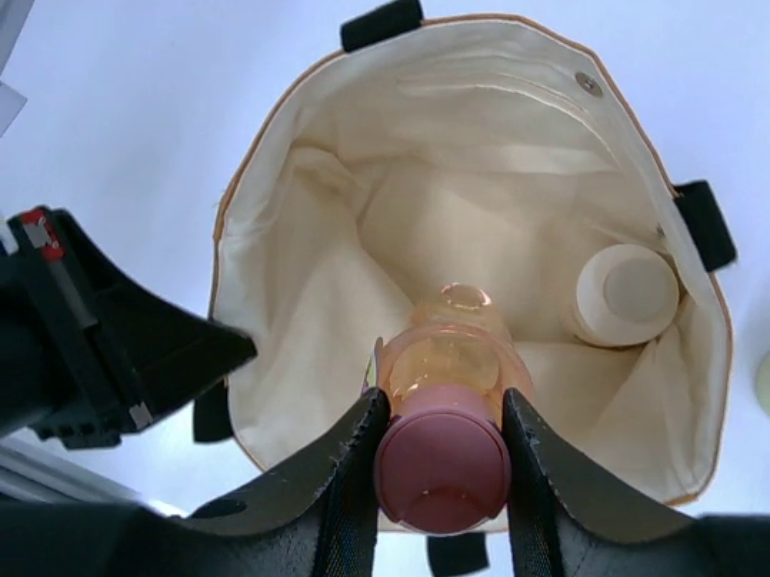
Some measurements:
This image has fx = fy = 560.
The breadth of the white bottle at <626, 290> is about sixty-six millimetres.
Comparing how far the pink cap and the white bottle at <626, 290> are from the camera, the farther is the white bottle.
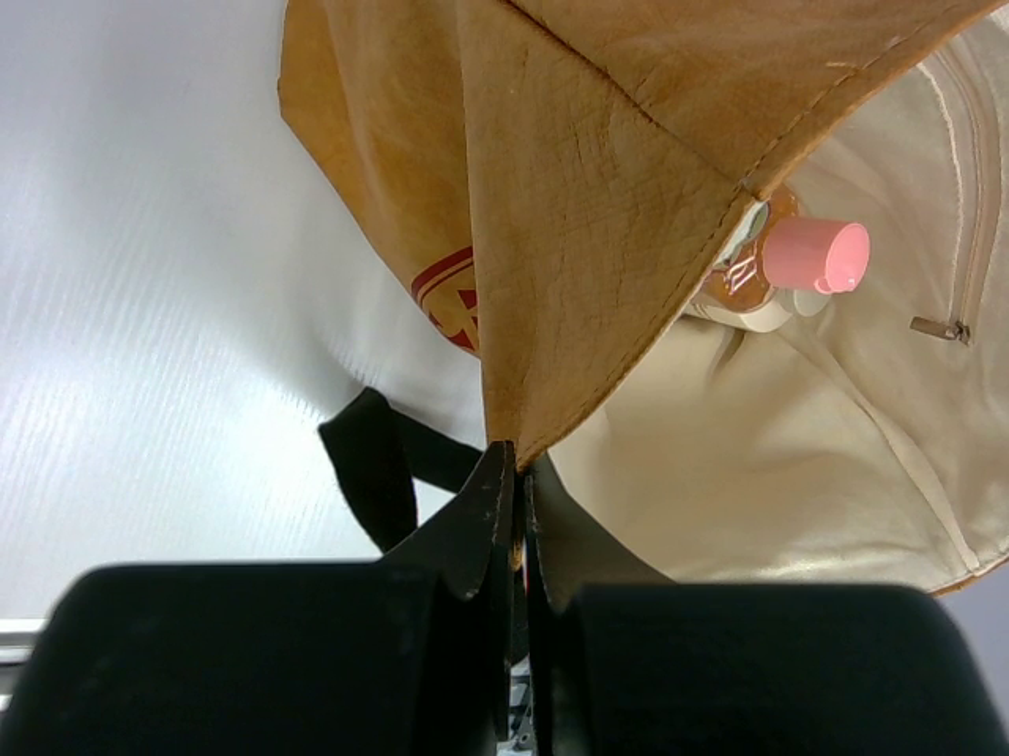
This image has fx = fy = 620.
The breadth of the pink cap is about twenty-nine millimetres.
